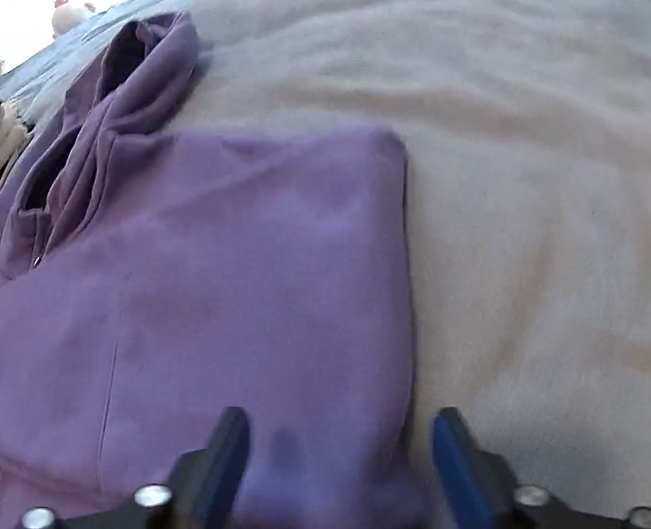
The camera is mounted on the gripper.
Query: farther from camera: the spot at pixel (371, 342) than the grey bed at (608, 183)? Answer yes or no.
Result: no
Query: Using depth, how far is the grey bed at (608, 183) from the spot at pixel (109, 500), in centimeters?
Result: approx. 28.7 centimeters
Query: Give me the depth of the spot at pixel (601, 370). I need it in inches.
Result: approx. 5.1 inches
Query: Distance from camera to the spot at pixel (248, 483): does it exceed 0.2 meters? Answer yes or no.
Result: no
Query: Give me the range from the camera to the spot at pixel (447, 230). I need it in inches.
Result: approx. 7.3 inches
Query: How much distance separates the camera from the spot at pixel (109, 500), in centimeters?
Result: approx. 14.2 centimeters
